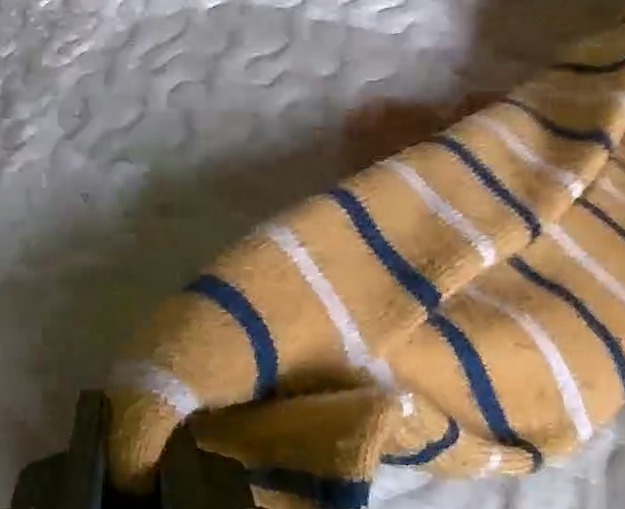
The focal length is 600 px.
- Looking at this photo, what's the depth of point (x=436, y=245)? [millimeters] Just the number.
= 152
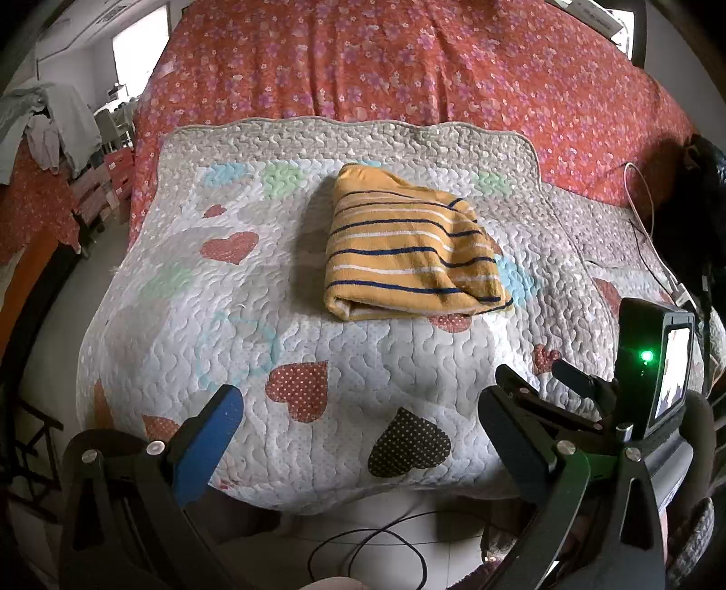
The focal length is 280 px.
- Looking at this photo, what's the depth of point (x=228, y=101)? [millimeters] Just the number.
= 416
